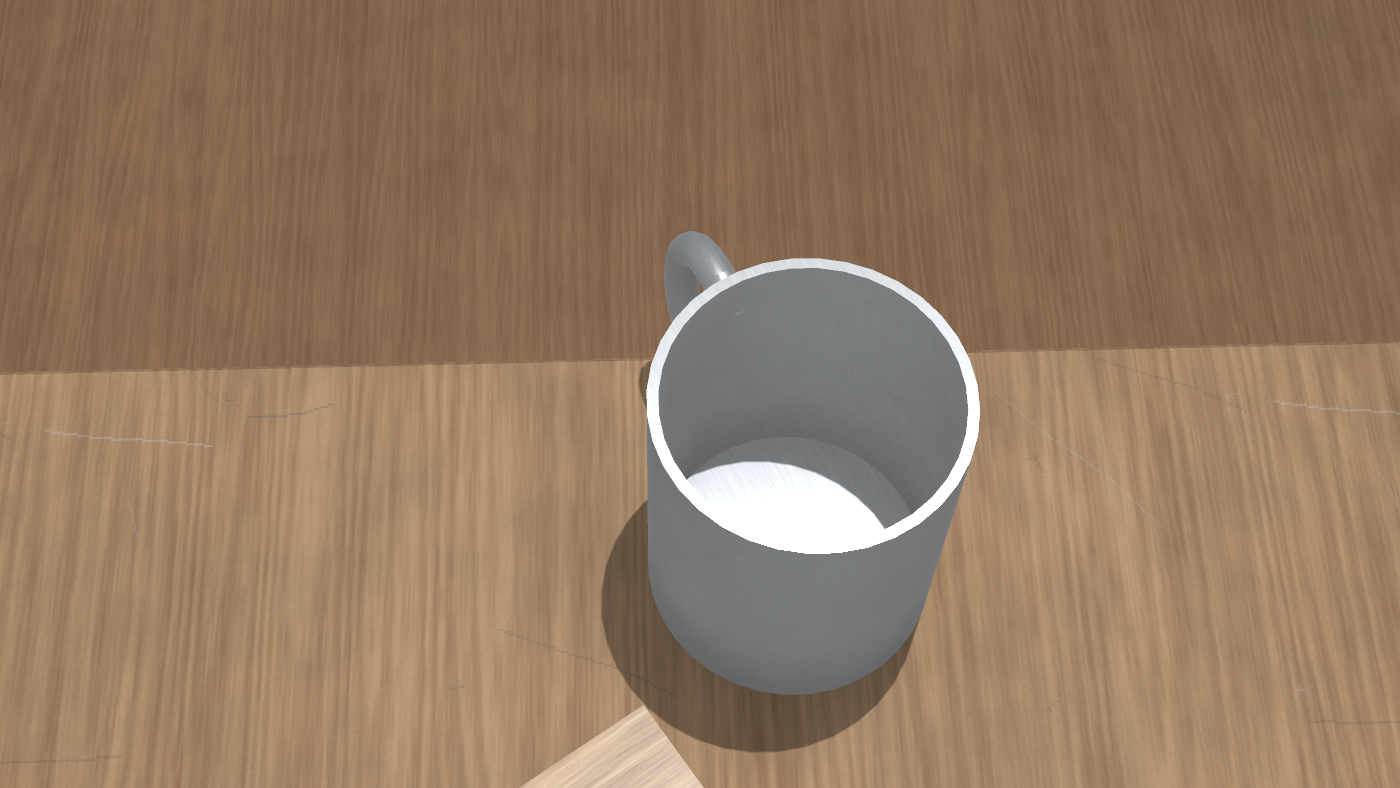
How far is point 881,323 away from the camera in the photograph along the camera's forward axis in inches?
20.89

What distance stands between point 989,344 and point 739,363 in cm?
101.1

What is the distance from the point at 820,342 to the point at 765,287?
1.39 inches

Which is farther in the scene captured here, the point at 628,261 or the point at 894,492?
the point at 628,261

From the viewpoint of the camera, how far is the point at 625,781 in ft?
1.67

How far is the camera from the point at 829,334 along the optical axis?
21.50 inches

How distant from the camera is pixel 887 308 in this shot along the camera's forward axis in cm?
52.3

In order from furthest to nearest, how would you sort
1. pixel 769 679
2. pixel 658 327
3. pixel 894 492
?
pixel 658 327 > pixel 894 492 > pixel 769 679

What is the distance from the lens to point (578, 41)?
1.67 metres

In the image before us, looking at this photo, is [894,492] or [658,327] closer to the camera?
[894,492]

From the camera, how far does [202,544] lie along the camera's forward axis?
58.7cm

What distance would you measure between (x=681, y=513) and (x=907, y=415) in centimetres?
9.1

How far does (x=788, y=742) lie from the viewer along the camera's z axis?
0.56m

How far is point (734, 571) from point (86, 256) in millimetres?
1183

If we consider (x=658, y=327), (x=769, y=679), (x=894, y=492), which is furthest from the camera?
(x=658, y=327)

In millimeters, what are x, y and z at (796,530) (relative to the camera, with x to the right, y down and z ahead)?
(29, 41, 589)

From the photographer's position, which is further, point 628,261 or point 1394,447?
point 628,261

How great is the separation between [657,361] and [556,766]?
0.355 feet

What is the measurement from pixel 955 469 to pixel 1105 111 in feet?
4.00

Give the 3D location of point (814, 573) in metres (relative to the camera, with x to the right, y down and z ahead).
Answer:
(0.028, 0.045, 0.490)

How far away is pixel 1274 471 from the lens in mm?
606

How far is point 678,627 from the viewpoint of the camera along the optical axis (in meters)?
0.57

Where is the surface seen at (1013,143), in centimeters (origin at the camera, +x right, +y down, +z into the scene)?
(25.9, -20.7, 163.3)
